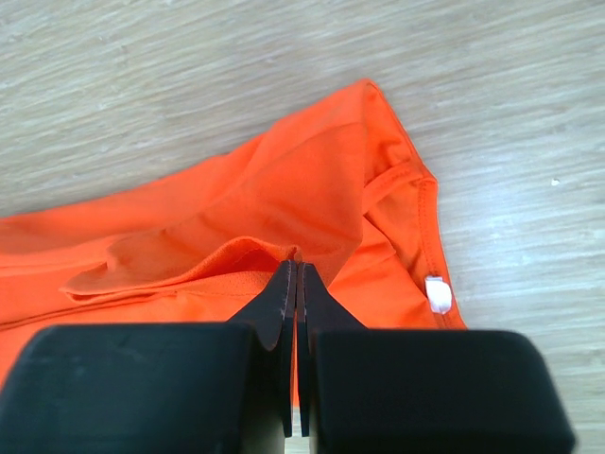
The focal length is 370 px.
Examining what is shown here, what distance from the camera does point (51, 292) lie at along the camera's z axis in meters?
0.353

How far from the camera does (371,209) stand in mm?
271

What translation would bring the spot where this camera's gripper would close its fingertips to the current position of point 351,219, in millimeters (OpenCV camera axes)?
(34, -22, 93)

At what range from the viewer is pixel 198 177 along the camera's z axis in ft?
0.998

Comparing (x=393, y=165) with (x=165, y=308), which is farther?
(x=165, y=308)

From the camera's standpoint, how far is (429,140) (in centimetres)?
26.2

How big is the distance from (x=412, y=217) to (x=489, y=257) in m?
0.062

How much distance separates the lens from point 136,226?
1.040ft

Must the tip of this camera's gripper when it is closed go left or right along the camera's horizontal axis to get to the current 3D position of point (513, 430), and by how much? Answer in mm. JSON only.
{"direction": "right", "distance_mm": 20}

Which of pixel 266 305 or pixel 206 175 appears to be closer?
pixel 266 305

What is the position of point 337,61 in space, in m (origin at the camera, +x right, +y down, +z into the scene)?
(0.024, -0.120, 0.269)

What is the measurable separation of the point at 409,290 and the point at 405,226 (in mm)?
47

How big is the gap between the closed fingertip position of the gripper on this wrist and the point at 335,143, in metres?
0.123

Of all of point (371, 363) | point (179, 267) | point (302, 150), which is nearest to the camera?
point (371, 363)

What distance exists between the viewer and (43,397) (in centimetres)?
3.1

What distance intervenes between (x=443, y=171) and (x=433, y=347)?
0.822 ft

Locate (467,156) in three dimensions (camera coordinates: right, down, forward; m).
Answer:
(0.115, -0.049, 0.258)

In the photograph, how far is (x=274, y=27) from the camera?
276 mm

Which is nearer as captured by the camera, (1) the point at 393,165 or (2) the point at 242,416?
(2) the point at 242,416

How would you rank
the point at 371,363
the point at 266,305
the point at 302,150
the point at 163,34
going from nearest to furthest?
the point at 371,363
the point at 266,305
the point at 302,150
the point at 163,34

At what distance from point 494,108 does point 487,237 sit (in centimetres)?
8.9

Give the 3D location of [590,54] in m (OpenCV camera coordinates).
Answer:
(0.182, -0.109, 0.233)

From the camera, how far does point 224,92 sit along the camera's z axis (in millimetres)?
292

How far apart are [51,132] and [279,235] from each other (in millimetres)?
249

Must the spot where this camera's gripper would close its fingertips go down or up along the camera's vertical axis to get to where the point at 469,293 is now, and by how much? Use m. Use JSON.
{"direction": "down", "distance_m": 0.032}

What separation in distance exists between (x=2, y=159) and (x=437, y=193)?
40.0cm

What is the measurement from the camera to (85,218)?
330mm
